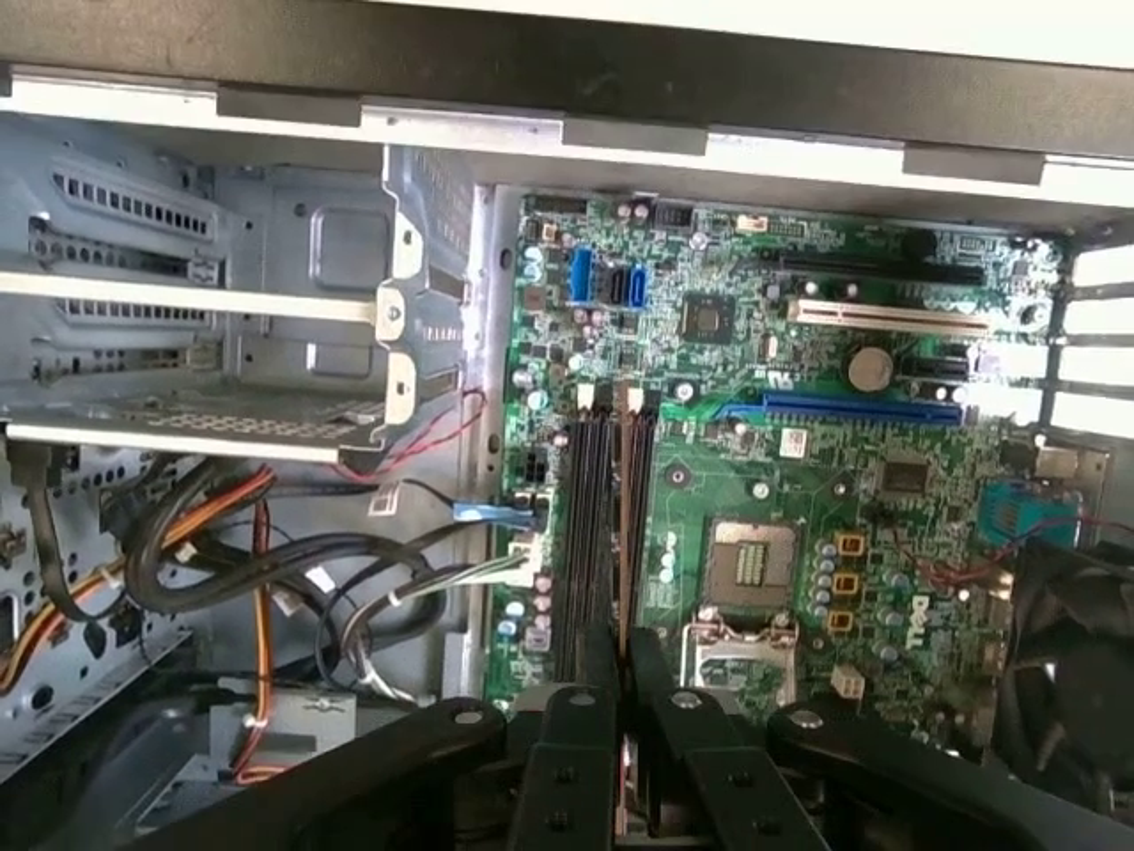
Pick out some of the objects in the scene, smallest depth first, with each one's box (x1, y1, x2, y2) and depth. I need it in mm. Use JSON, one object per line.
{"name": "black cable", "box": [7, 443, 124, 622], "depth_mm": 188}
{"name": "black cooling fan", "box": [994, 541, 1134, 821], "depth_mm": 249}
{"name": "black cable", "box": [99, 454, 184, 546], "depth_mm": 265}
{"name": "black cable", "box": [124, 459, 427, 613], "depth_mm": 275}
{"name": "orange cable", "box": [232, 500, 275, 785], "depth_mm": 292}
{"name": "green motherboard", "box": [485, 195, 1063, 748], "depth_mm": 316}
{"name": "black cable", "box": [271, 482, 379, 500], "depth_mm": 321}
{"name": "red cable", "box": [904, 516, 1134, 587], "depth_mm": 328}
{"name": "black cable", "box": [314, 521, 480, 684], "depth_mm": 336}

